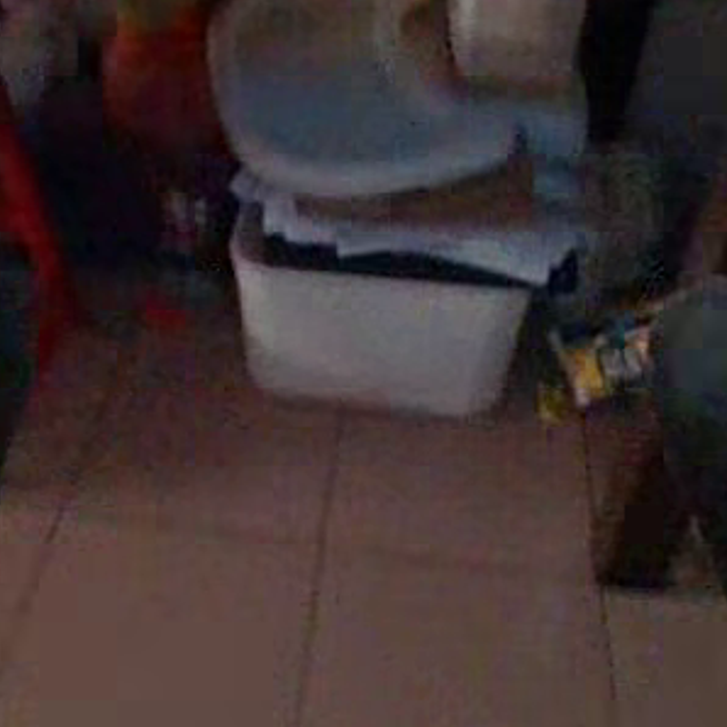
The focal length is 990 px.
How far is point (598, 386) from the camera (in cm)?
105.0
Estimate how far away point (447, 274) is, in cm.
97.3
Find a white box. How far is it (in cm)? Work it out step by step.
Position in the image: (423, 345)
Edges: (239, 292), (506, 372)
Size in the image = √((506 − 239)² + (372 − 292)²) = 279 px
Physical size ≈ 29.7 cm
Distance = focal length × physical size ÷ size in the image = 990 × 29.7 ÷ 279 = 105.4 cm
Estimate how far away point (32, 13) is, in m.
1.132
